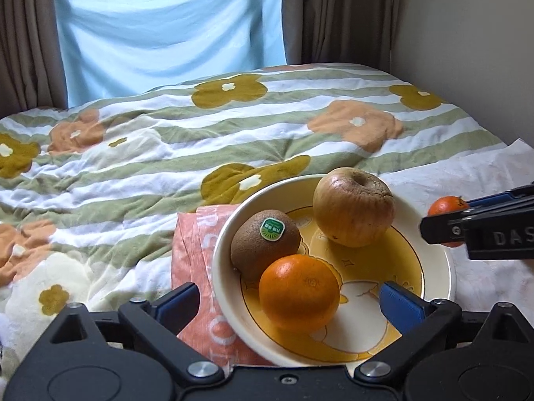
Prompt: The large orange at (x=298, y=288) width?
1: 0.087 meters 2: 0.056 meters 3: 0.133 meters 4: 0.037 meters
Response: 2

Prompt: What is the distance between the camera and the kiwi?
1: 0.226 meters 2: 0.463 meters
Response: 1

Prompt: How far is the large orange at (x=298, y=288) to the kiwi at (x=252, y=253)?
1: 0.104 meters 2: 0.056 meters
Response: 2

